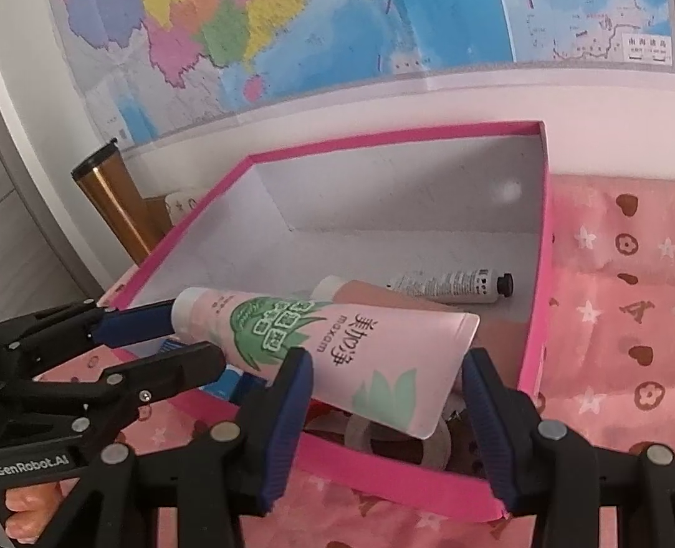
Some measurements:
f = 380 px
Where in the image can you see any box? [400, 139]
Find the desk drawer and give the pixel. No desk drawer in this image.
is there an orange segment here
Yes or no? No.
